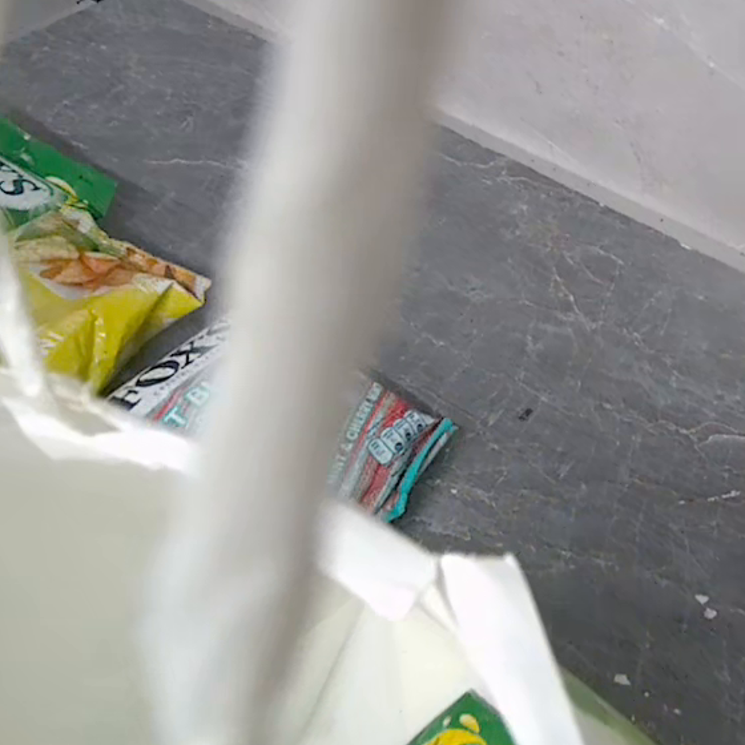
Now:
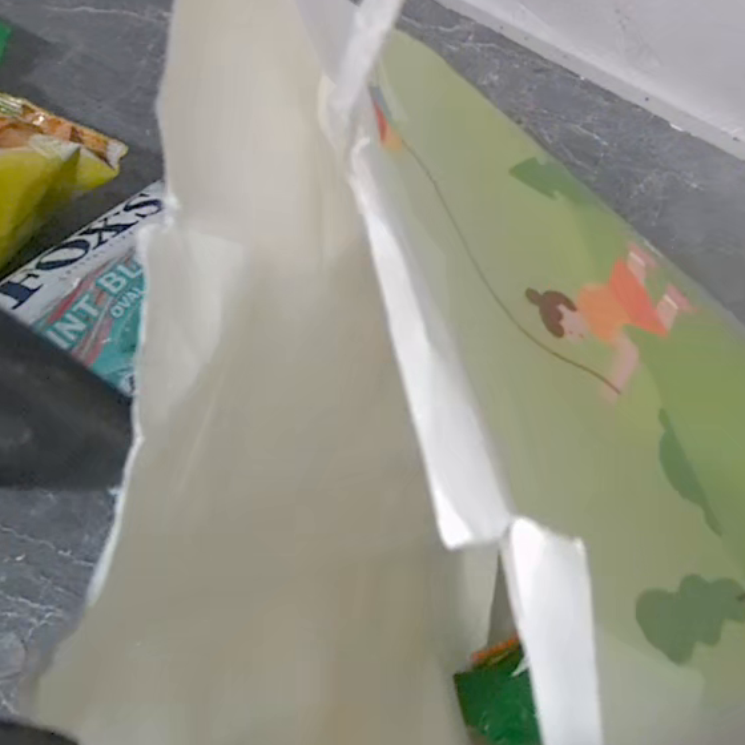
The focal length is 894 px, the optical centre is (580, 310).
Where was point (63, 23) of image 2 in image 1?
[159, 174]
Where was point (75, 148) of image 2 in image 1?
[168, 284]
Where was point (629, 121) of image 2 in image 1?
[643, 242]
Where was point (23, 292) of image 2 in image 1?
[126, 407]
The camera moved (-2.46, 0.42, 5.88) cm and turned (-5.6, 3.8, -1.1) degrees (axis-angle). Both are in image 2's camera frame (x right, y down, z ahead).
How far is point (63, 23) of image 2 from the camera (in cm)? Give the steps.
In image 1: (159, 174)
Lens distortion: small, but non-square pixels can throw off triangulation
Depth by eye ≈ 49.2 cm
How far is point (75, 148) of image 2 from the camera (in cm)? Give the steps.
In image 1: (168, 284)
Lens distortion: small, but non-square pixels can throw off triangulation
Depth by eye ≈ 38.1 cm
